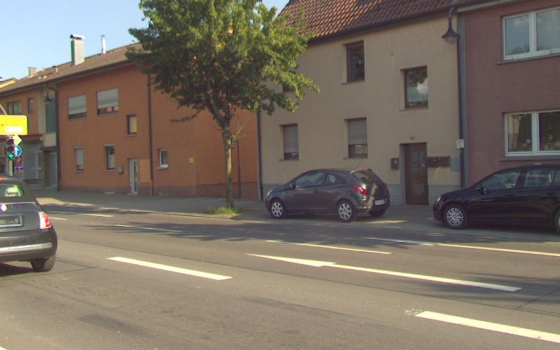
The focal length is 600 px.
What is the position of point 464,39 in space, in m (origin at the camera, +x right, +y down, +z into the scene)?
(5.58, -4.01, 18.12)

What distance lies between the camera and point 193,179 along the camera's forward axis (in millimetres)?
28467

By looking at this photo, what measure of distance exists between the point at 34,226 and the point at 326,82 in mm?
14980

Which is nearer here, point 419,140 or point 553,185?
point 553,185

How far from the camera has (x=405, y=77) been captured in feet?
65.2

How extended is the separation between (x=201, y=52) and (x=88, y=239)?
7.59 meters

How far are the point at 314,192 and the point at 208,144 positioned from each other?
42.8 ft

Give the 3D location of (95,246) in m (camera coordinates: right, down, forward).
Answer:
(-3.89, 1.45, 12.52)

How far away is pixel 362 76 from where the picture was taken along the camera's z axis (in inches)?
944

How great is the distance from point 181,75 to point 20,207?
42.4ft

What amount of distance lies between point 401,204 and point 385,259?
1023 cm

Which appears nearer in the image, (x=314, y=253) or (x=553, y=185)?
(x=314, y=253)

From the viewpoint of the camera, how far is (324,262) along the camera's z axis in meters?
9.58

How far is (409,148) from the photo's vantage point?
19.8 metres

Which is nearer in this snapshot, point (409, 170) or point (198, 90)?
point (409, 170)

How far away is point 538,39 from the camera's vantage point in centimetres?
1688

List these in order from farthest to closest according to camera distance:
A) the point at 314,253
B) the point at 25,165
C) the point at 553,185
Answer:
the point at 25,165, the point at 553,185, the point at 314,253

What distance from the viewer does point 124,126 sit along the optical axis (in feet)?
106

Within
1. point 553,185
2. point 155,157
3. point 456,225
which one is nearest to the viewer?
point 553,185

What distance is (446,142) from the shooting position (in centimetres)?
1863

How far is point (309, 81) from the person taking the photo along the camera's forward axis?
18.8m

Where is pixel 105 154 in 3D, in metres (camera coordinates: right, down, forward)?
(-10.03, -1.13, 34.16)

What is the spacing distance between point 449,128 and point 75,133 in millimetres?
24948
